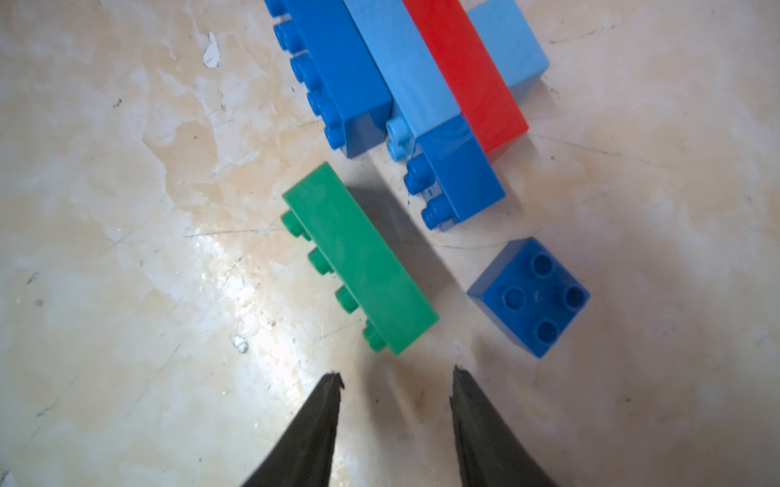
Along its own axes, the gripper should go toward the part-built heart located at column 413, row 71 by 0.7 cm right and 9.5 cm up.
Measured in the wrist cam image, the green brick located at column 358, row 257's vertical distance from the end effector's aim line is 4.0 cm up.
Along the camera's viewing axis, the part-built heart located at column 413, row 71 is 10.1 cm out.
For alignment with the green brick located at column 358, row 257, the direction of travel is left.
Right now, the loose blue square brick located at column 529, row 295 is 6.2 cm from the gripper tips.
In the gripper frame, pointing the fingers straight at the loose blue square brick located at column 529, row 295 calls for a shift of 5.3 cm right and 2.2 cm up.
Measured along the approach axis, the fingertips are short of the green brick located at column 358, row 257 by 2.1 cm.
